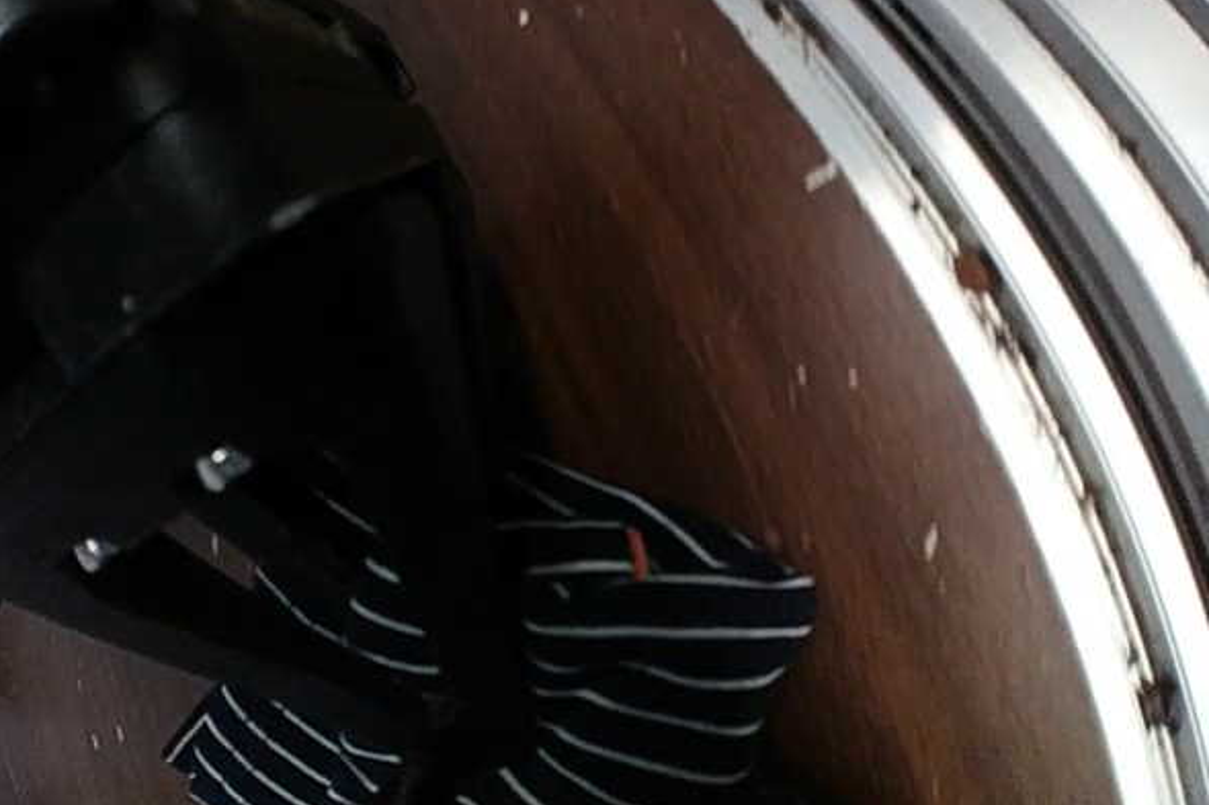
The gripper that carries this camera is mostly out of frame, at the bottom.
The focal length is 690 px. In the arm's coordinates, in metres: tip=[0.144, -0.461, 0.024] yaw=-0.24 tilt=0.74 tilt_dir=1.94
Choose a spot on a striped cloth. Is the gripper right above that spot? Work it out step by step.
Striped cloth: pixel (664, 623)
Where the gripper would land: (579, 789)
Error right in the picture ≈ 0.015 m
Error up in the picture ≈ 0.026 m
Picture right, in the arm's axes = (cos(yaw), sin(yaw)) = (cos(-0.24), sin(-0.24)) = (0.971, -0.238)
Picture up, in the arm's axes = (-sin(yaw), cos(yaw)) = (0.238, 0.971)
Move = error right × picture right + error up × picture up = 0.015 × (0.971, -0.238) + 0.026 × (0.238, 0.971) = (0.021, 0.022) m
Target = tip + move = (0.144, -0.461) + (0.021, 0.022) = (0.165, -0.439) m
Length of the move = √(0.021² + 0.022²) = 0.030 m
Lined up (within 0.02 m)? 0.030 ≥ 0.02, so no
